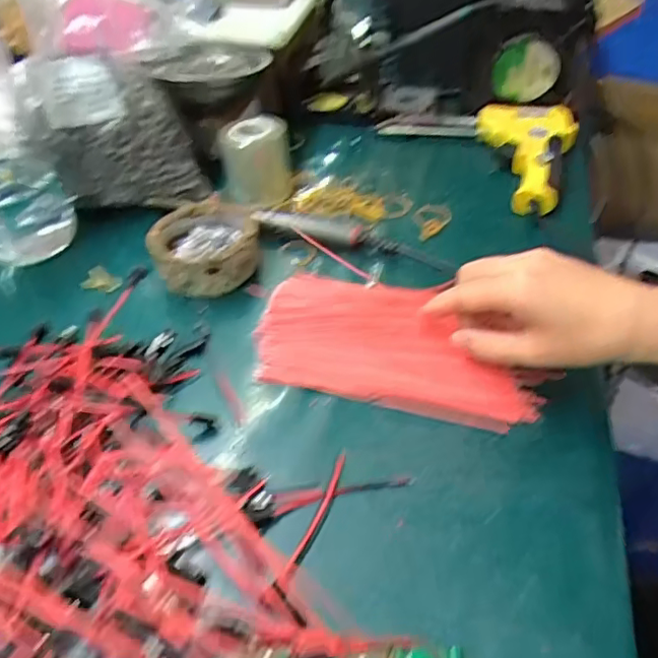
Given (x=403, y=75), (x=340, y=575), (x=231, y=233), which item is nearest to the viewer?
(x=340, y=575)

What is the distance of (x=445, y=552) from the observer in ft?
1.092

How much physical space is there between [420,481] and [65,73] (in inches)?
16.19

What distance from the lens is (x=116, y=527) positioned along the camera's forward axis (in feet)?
1.066

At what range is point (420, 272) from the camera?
52.0 centimetres

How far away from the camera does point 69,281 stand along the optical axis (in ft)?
1.830

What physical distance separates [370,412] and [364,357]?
0.042 meters

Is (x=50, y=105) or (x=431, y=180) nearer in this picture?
(x=50, y=105)

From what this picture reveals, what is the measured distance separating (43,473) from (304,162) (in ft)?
1.476

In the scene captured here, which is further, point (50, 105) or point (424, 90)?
point (424, 90)

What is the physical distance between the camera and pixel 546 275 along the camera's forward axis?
357 mm

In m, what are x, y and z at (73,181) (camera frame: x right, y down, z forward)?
(-0.230, -0.133, 0.545)

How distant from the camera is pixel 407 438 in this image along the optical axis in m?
0.387

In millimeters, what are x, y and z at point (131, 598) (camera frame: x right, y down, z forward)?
(-100, 136, 307)

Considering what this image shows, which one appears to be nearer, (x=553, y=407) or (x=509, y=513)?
(x=509, y=513)

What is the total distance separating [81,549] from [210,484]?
0.257 ft

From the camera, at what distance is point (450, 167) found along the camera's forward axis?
62.2 centimetres

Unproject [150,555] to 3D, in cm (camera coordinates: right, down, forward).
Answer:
(-9.4, 12.0, 32.1)

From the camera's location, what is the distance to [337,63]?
0.682m

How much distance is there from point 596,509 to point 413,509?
0.104 m

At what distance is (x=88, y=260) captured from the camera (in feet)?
1.856

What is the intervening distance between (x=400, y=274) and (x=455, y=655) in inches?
12.05

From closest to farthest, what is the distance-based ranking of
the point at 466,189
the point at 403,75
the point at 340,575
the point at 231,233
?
1. the point at 340,575
2. the point at 231,233
3. the point at 466,189
4. the point at 403,75
